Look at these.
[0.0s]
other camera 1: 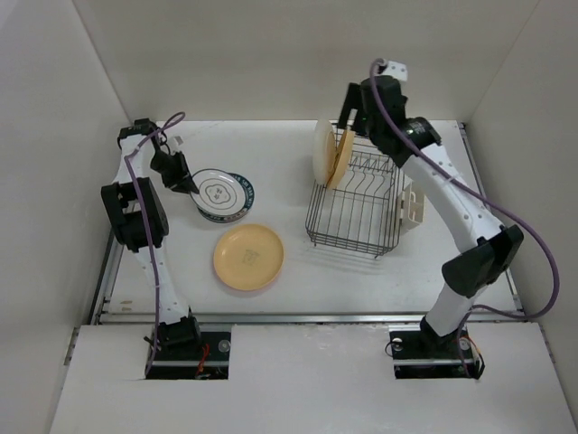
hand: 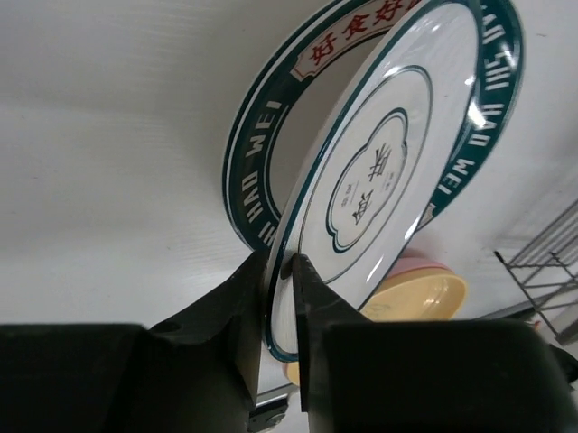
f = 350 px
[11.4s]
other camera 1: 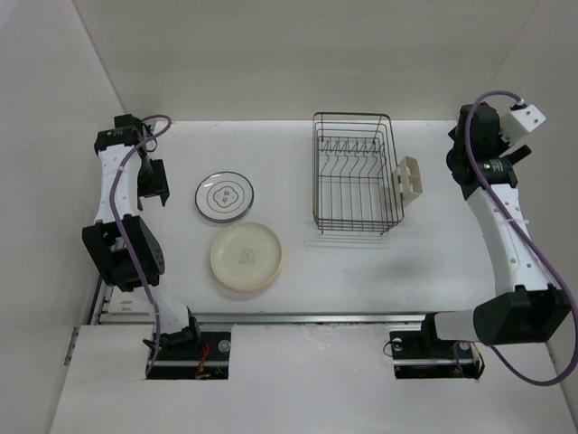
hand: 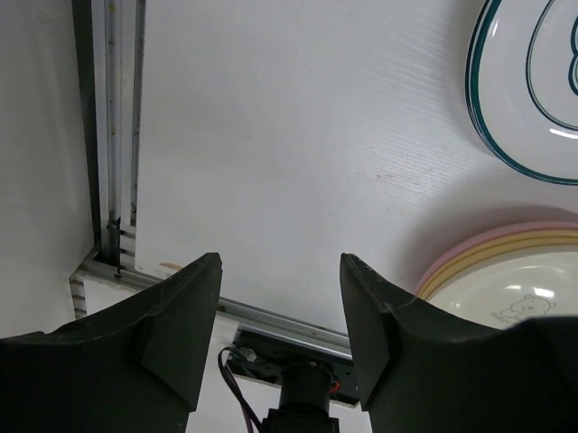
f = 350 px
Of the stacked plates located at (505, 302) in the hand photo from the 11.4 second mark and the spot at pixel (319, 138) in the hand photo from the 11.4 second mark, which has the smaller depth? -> The spot at pixel (319, 138) in the hand photo from the 11.4 second mark
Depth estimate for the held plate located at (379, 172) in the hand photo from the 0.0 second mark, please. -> 18.2 centimetres
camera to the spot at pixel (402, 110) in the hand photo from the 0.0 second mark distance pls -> 16.5 centimetres
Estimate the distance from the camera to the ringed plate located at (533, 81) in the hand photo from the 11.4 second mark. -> 22.4 centimetres
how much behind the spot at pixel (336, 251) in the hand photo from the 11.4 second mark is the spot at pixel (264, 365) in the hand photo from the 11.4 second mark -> 12.7 centimetres
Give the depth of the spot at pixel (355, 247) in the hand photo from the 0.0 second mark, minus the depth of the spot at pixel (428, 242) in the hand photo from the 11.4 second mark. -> -12.0 centimetres
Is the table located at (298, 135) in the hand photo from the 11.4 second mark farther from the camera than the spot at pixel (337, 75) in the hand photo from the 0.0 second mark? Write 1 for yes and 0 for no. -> 1
